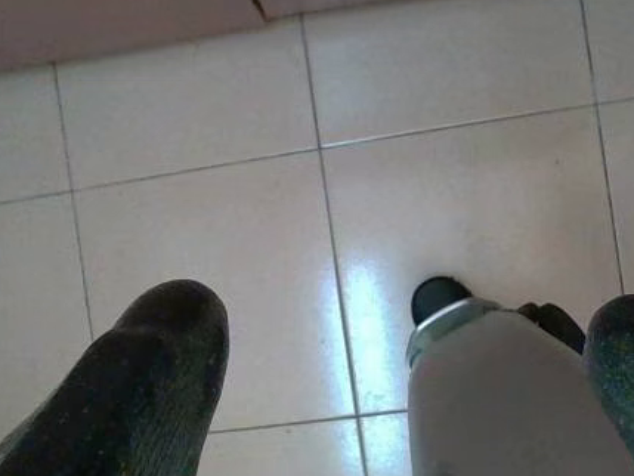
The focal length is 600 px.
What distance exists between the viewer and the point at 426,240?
0.63m

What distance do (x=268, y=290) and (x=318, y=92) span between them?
0.22m

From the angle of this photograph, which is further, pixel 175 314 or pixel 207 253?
pixel 207 253

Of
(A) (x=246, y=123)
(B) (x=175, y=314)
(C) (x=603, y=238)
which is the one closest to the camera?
(B) (x=175, y=314)

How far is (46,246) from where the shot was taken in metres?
0.71

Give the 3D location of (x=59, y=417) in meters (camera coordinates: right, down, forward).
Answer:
(-0.028, 0.019, 0.065)

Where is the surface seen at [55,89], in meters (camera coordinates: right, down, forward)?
(-0.296, -0.168, 0.709)

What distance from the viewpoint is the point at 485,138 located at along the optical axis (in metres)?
0.61

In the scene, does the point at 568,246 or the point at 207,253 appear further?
the point at 207,253

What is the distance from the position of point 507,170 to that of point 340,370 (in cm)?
27.9

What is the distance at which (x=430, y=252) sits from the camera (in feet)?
2.06

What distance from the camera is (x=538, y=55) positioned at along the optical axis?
59.5 centimetres

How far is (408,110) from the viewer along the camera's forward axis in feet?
2.06

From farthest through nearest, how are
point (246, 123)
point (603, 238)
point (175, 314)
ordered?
point (246, 123) → point (603, 238) → point (175, 314)

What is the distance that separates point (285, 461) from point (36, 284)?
0.36m

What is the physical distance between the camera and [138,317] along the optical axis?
0.09m

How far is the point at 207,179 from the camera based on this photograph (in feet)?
2.21

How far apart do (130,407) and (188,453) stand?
0.78 inches

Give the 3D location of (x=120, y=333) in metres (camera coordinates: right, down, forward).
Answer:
(-0.026, 0.013, 0.080)

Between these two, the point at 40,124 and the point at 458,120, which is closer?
the point at 458,120

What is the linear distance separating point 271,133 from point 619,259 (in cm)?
39.5

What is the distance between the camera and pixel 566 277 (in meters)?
0.59

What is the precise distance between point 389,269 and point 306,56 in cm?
24.5
